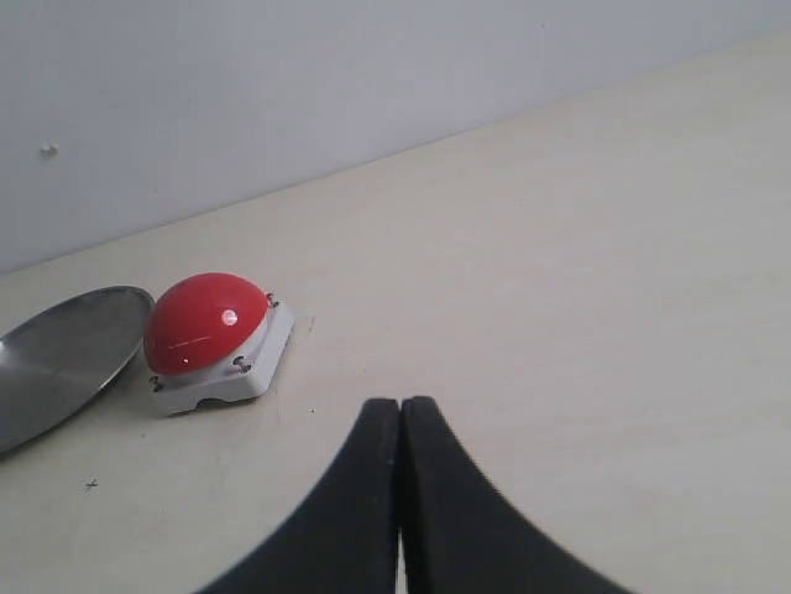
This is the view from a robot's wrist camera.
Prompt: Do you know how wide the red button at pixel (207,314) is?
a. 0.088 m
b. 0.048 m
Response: a.

